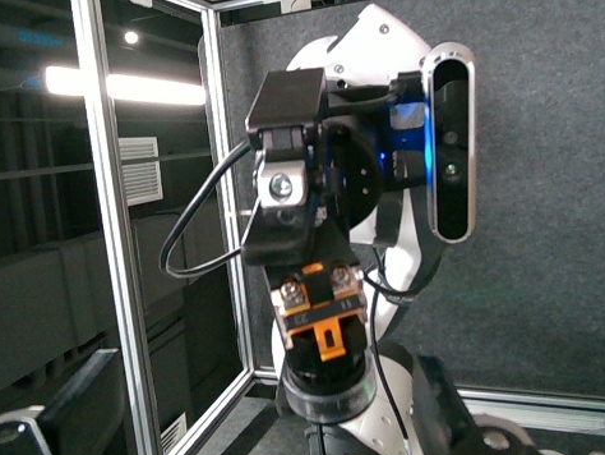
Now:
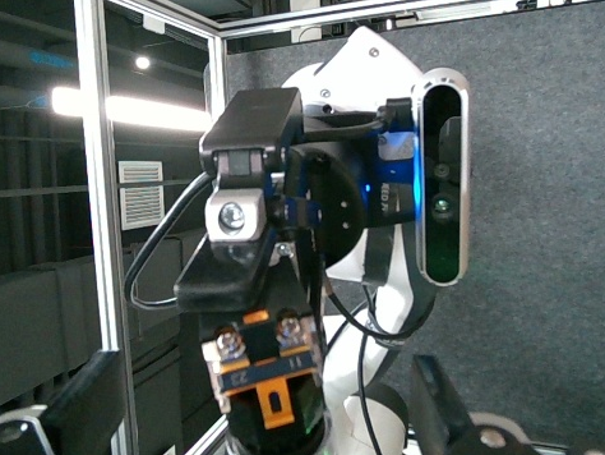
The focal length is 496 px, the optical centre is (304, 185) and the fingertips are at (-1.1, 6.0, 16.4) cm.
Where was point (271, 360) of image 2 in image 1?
[326, 303]
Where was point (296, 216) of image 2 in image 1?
[330, 183]
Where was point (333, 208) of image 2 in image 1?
[354, 176]
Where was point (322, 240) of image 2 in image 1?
[345, 205]
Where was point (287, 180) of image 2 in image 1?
[316, 152]
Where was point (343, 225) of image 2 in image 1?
[363, 191]
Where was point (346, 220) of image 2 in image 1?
[365, 186]
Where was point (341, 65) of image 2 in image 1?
[354, 43]
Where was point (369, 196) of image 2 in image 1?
[384, 163]
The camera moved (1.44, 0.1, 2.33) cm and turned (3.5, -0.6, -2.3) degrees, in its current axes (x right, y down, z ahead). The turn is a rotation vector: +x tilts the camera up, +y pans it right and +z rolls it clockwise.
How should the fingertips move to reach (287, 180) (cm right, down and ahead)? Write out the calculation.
Same point in image 1: (316, 152)
Lens distortion: small
Corrected for the turn = (316, 152) rotated by (-3.5, 0.6, 2.3) degrees = (322, 183)
Parallax in x = 322 − 287 = 35 px
Pixels from centre = 322 − 304 = 18 px
Depth = (focal length × move right − pixels from centre × move ahead) ÷ parallax = (496 × 1.44 − 18 × 2.33) ÷ 35 = (714.24 − 41.94) ÷ 35 = 672.3 ÷ 35 = 19.2 cm
Right of the camera = (x − centre x) × depth ÷ focal length = (287 − 304) × 19.2 ÷ 496 = -0.7 cm
Down from the camera = (y − centre y) × depth ÷ focal length = (180 − 185) × 19.2 ÷ 496 = -0.2 cm
Offset = (right, down, depth) − fingertips = (-0.7, -0.2, 19.2) − (-1.1, 6.0, 16.4) = (0.4, -6.2, 2.8) cm
Between the fingers? no
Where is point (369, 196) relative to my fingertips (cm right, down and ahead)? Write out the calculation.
Same point in image 1: (384, 163)
Lens distortion: small
Corrected for the turn = (384, 163) rotated by (-3.5, 0.6, 2.3) degrees = (389, 197)
Parallax in x = 389 − 369 = 20 px
Pixels from centre = 389 − 304 = 85 px
Depth = (focal length × move right − pixels from centre × move ahead) ÷ parallax = (496 × 1.44 − 85 × 2.33) ÷ 20 = (714.24 − 198.05) ÷ 20 = 516.19 ÷ 20 = 25.8 cm
Right of the camera = (x − centre x) × depth ÷ focal length = (369 − 304) × 25.8 ÷ 496 = 3.4 cm
Down from the camera = (y − centre y) × depth ÷ focal length = (196 − 185) × 25.8 ÷ 496 = 0.6 cm
Offset = (right, down, depth) − fingertips = (3.4, 0.6, 25.8) − (-1.1, 6.0, 16.4) = (4.5, -5.4, 9.4) cm
Between the fingers? no
